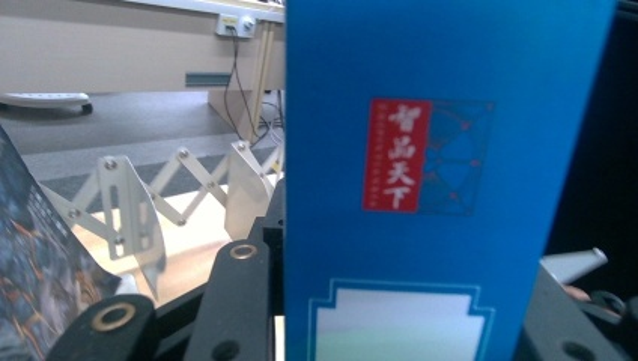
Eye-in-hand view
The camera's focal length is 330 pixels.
The spot at (270,136) is how far from the camera? Measure in m.
Answer:
2.08 m
The spot at (63,167) is how far from the camera? Measure in m.
Answer:
1.37 m
The spot at (273,35) is how far from the camera? Measure in m.
Answer:
1.61 m
The spot at (51,289) is how far from the camera? Measure in m.
Answer:
0.24 m
The spot at (175,130) is how far from the camera? Measure in m.
Answer:
1.83 m
